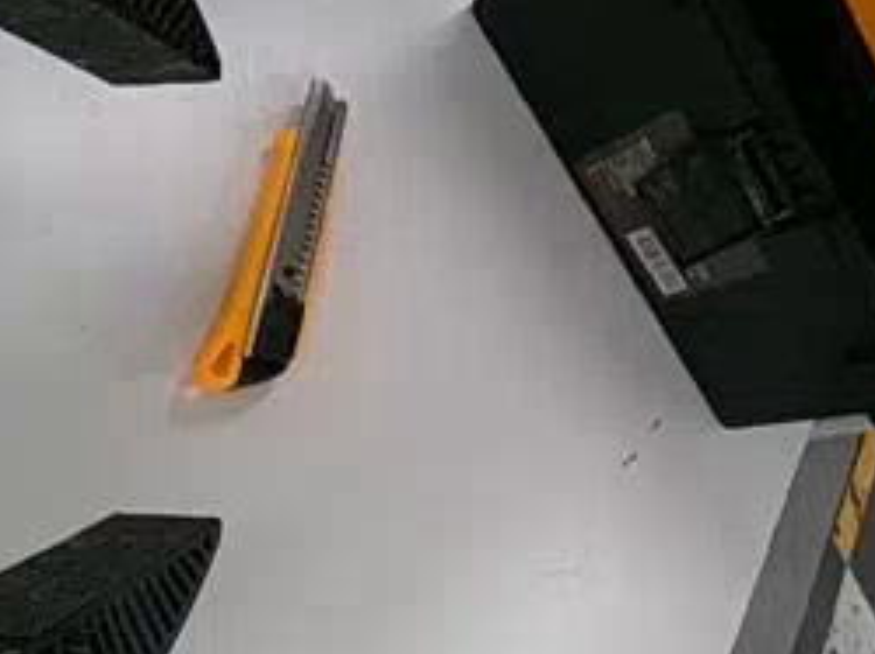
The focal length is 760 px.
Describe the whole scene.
A utility knife with a yellow and black handle lies on a white surface, and two black ridged gripper fingers reach in from the left edge. A large black object with a barcode label sits at the upper right. Past the edge of the white surface, at the lower right, there are grey, yellow and dark patches.
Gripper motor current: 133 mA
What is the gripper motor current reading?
133 mA
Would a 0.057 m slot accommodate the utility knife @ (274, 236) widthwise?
Yep
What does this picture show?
A yellow and black utility knife lies on a white surface between the gripper's two black fingers and a large black object.
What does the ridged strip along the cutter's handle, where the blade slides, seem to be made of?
Metal
